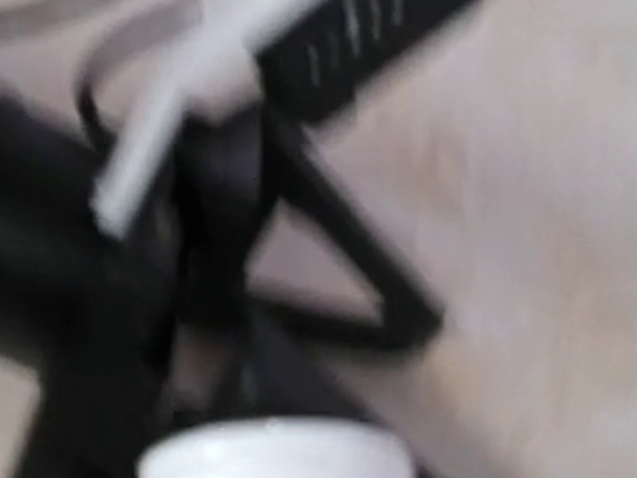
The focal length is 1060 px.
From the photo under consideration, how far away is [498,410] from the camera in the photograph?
0.997ft

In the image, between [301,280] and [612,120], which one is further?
[612,120]

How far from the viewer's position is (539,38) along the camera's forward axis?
45.3 centimetres

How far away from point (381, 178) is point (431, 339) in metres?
0.09

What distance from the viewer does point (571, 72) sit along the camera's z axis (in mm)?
432

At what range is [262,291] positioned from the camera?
0.32 meters

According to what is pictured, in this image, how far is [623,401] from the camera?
0.30 meters

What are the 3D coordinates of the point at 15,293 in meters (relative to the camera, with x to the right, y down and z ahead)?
(-0.063, 0.012, 0.217)

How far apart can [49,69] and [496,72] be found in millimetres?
188

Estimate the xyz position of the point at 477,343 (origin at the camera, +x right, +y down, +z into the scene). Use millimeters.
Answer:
(48, 32, 323)

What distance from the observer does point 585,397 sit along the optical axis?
0.31 metres

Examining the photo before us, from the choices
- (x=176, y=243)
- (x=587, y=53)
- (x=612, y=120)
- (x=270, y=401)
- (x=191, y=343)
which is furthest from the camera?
(x=587, y=53)

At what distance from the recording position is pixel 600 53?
44.2cm

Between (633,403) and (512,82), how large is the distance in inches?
6.54

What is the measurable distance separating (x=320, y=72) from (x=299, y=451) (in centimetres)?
13.5

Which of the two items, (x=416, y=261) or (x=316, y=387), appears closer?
(x=316, y=387)

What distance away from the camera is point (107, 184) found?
218mm

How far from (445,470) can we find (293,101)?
0.411 ft

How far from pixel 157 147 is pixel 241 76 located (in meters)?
0.22

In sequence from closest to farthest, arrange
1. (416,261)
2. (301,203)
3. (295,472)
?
(295,472)
(301,203)
(416,261)

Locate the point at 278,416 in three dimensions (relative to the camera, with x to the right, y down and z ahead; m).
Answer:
(-0.007, 0.031, 0.185)

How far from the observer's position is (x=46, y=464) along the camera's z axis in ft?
0.71

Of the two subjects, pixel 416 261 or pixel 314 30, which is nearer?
pixel 314 30
